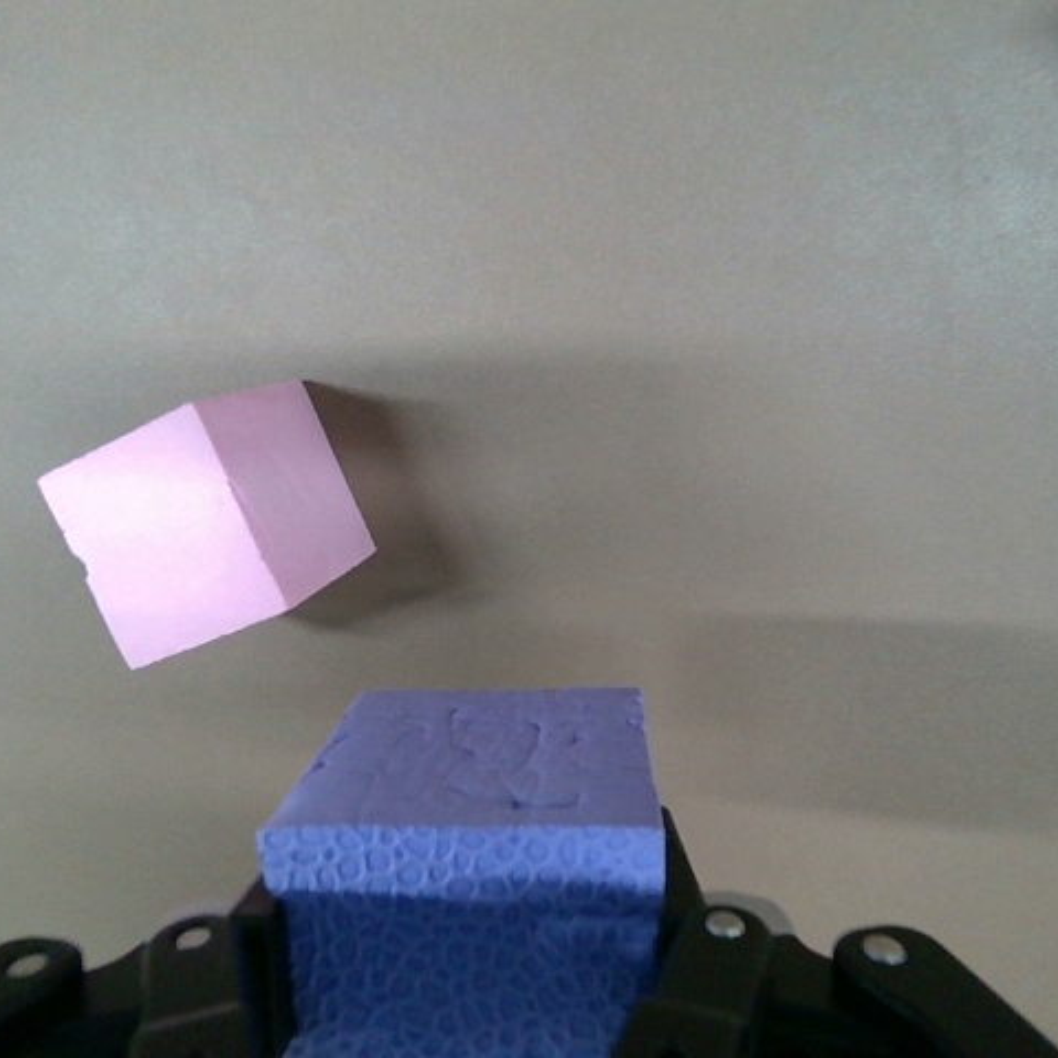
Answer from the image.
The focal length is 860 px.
Side to side, the width of the pink block at pixel 212,516 is about 82 millimetres.
The Euclidean distance from the purple block at pixel 461,858 to the pink block at pixel 212,516 measures 149 millimetres.
The pink block at pixel 212,516 appears at a camera distance of 232 millimetres.
